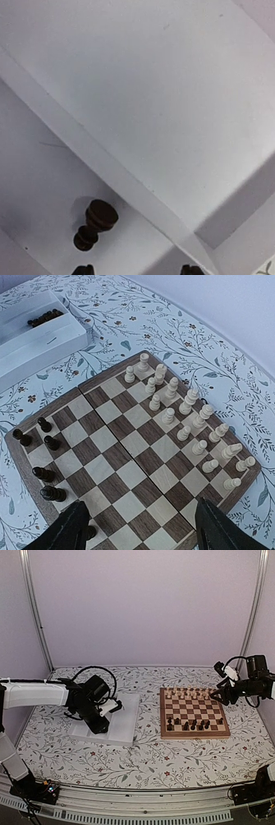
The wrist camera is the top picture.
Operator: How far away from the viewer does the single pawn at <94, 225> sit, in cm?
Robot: about 13.1 cm
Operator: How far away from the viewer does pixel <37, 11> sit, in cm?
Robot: about 12.9 cm
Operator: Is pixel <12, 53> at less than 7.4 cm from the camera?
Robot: no
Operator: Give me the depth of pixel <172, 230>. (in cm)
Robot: about 12.1 cm
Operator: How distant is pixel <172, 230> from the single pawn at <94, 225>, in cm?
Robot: about 3.8 cm
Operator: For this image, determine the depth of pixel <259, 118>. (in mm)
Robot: about 130 mm
